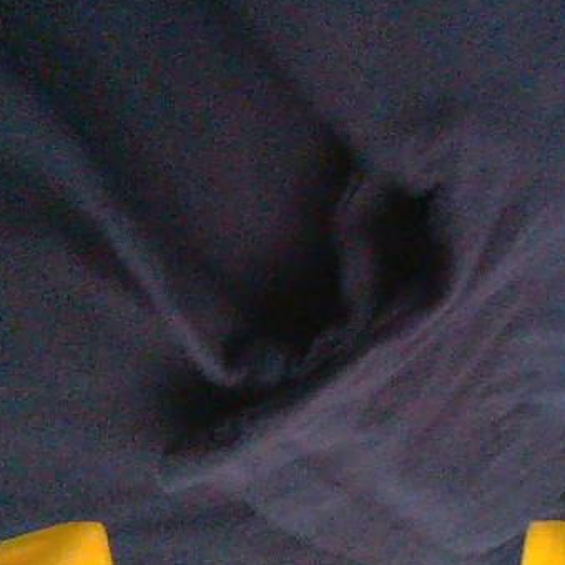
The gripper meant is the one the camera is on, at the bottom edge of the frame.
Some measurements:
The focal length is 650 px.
Question: Point the gripper at the navy cloth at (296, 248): going by the camera picture, up or down?
Answer: up

Question: In gripper-forward terms, how far away is the navy cloth from the tips? Give it in centimetres.
Answer: ~6.3 centimeters

Question: What is the lateral distance, with direction, from the gripper tips to the navy cloth? Give it in centimetres.
Answer: left 0.4 centimeters

